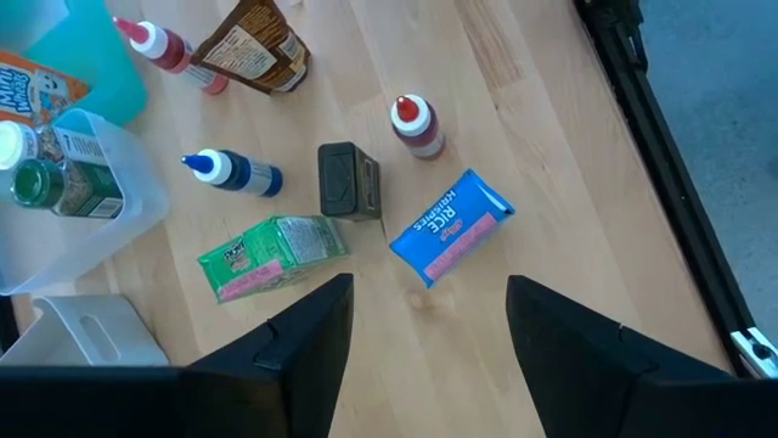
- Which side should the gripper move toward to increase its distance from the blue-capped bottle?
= right
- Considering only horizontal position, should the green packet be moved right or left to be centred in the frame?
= right
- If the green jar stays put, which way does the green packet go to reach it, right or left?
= left
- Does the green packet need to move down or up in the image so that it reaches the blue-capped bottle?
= up
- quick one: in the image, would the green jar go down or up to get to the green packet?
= down
